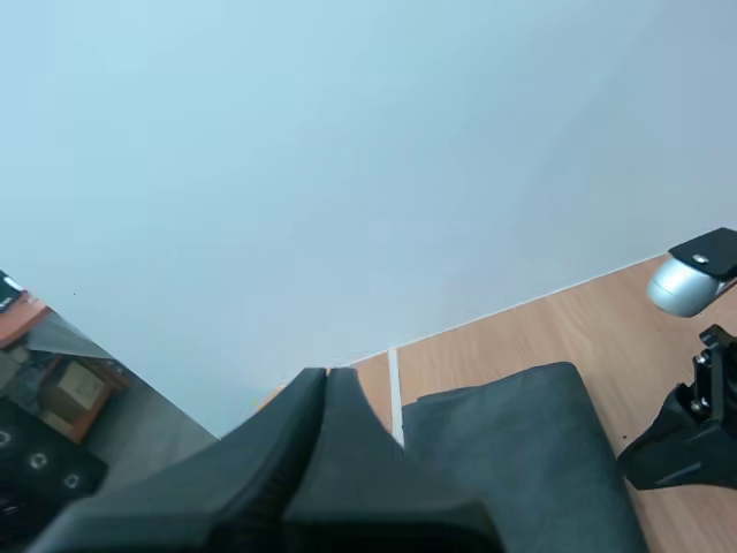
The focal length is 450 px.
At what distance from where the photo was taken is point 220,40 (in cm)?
34.4

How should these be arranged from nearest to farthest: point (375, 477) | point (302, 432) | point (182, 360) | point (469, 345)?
point (375, 477) → point (302, 432) → point (469, 345) → point (182, 360)

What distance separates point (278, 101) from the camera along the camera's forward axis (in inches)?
14.92

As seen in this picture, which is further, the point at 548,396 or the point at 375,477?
the point at 548,396

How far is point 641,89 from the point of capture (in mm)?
396

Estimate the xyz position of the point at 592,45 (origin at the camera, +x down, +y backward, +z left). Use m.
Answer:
(-0.190, -0.368, -0.179)

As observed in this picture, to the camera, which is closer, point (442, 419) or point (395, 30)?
point (395, 30)

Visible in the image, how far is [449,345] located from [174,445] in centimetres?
147.6

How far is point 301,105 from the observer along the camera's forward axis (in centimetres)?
38.3

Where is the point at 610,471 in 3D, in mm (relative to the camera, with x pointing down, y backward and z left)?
(144, -323, -171)

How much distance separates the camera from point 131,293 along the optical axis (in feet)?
1.674

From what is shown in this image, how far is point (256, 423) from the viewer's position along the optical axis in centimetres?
9.1

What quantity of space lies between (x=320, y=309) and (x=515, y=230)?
0.246 meters

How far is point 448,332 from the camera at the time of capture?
50.0 cm

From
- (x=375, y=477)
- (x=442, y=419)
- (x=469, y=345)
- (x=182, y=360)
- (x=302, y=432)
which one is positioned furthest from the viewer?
(x=182, y=360)

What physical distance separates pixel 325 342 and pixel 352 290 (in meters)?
0.090

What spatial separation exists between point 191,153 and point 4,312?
1.981 meters

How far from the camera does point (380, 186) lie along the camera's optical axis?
1.451 feet

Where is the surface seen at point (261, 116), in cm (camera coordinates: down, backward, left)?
(-13.6, -38.6, 9.9)

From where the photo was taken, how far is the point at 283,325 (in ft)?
1.851

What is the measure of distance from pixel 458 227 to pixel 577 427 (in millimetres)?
228

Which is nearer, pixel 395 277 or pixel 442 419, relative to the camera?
pixel 442 419

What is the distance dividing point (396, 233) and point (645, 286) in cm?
25.5
